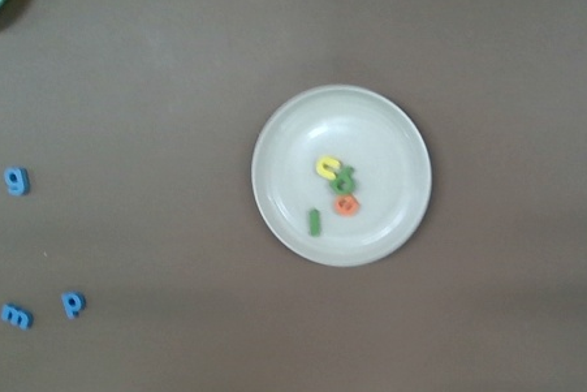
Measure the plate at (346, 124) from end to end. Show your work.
Actual span ≈ 20.1 cm
Edges: (326, 86), (356, 264)
Apparent span = √((356 − 326)² + (264 − 86)²) = 181 px
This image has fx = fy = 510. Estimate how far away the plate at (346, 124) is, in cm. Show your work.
Depth = focal length × actual span / apparent span = 510 × 20.1 / 181 = 56.6 cm
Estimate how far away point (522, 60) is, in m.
0.53
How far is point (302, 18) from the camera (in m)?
0.54
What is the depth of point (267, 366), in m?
0.66
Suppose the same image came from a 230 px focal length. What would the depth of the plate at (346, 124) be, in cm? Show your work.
Depth = focal length × actual span / apparent span = 230 × 20.1 / 181 = 25.5 cm
